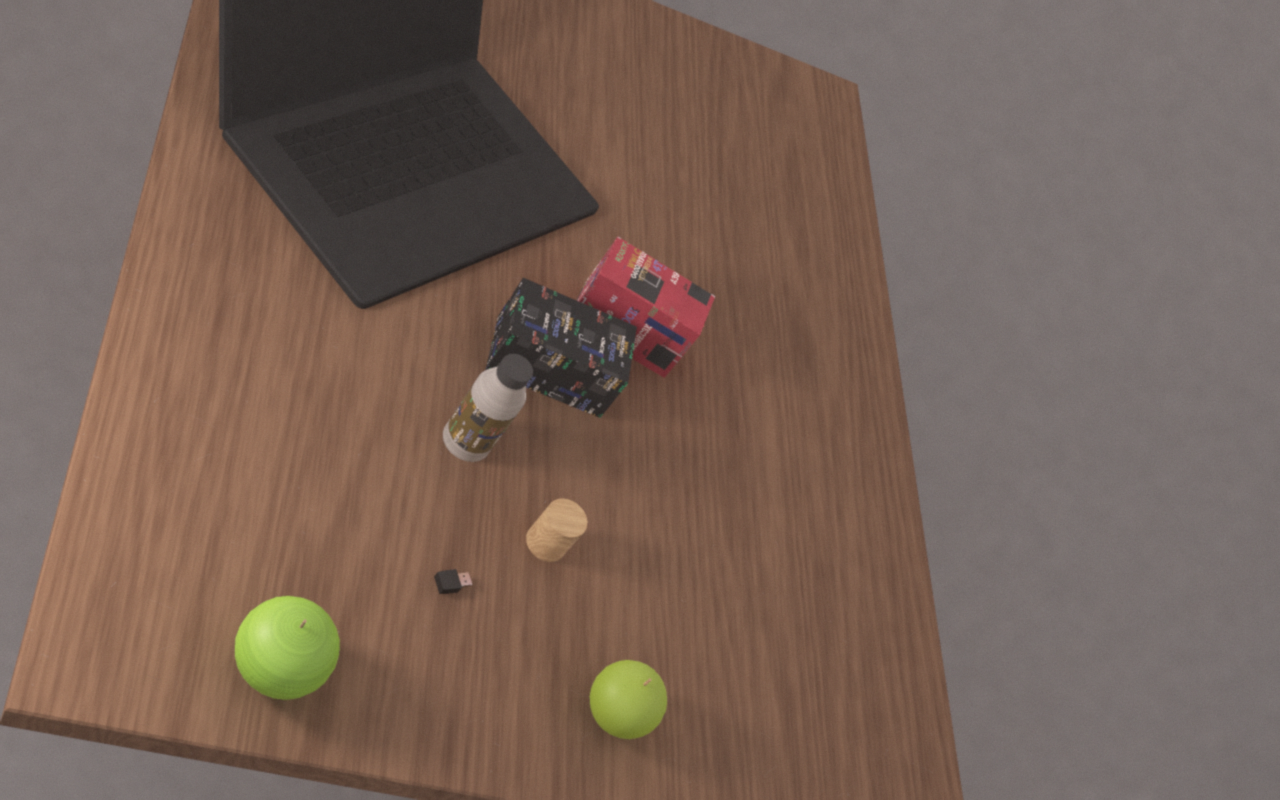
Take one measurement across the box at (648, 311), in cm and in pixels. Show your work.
Real size ~ 12.6 cm
Edges: (590, 276), (695, 340)
Size in pixels = sqrt((695 - 590)**2 + (340 - 276)**2) = 123 px
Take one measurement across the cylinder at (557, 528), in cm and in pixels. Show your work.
Real size ~ 6.1 cm
Edges: (535, 555), (577, 505)
Size in pixels = sqrt((577 - 535)**2 + (555 - 505)**2) = 65 px
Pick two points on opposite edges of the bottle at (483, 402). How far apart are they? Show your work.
Real size ~ 4.7 cm
Edges: (468, 391), (510, 421)
Size in pixels = sqrt((510 - 468)**2 + (421 - 391)**2) = 52 px
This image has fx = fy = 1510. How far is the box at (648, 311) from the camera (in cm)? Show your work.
Depth = focal length * real size / size in pixels = 1510 * 12.6 / 123 = 154.7 cm
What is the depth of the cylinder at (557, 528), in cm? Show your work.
Depth = focal length * real size / size in pixels = 1510 * 6.1 / 65 = 141.7 cm
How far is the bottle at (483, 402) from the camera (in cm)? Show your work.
Depth = focal length * real size / size in pixels = 1510 * 4.7 / 52 = 136.5 cm
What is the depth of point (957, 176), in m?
3.249
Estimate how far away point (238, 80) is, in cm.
146.6
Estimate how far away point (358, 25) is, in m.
1.554
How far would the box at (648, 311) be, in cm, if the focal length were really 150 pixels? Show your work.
Depth = focal length * real size / size in pixels = 150 * 12.6 / 123 = 15.4 cm
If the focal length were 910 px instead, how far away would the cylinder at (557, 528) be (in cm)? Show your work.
Depth = focal length * real size / size in pixels = 910 * 6.1 / 65 = 85.4 cm
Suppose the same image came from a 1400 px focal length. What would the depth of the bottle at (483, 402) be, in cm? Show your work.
Depth = focal length * real size / size in pixels = 1400 * 4.7 / 52 = 126.5 cm
